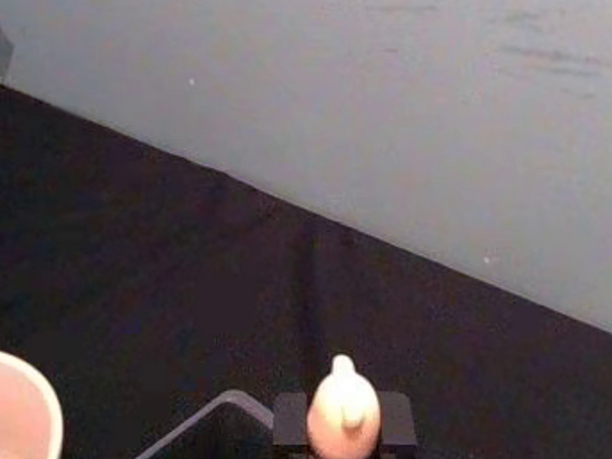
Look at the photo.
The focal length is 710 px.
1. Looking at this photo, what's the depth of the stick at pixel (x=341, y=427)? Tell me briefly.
In camera coordinates, the stick at pixel (x=341, y=427) has a depth of 14.5 cm.
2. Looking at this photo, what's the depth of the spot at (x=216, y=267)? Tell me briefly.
In camera coordinates, the spot at (x=216, y=267) has a depth of 48.7 cm.
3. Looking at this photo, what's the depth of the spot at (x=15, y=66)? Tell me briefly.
In camera coordinates, the spot at (x=15, y=66) has a depth of 78.6 cm.
